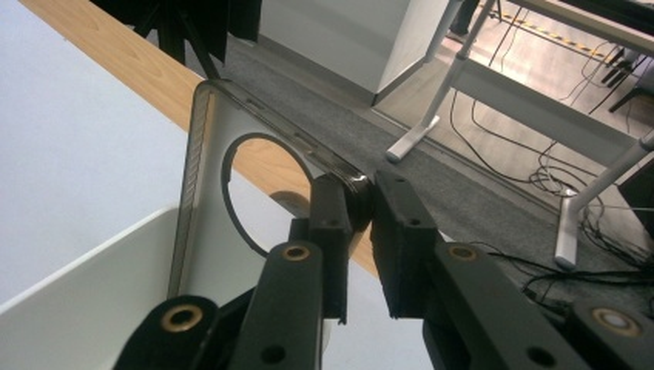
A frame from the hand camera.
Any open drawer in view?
no
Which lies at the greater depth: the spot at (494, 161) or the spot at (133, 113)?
the spot at (494, 161)
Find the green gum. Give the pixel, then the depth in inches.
can't see any green gum
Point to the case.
(202, 191)
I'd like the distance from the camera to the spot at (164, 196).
10.9 inches
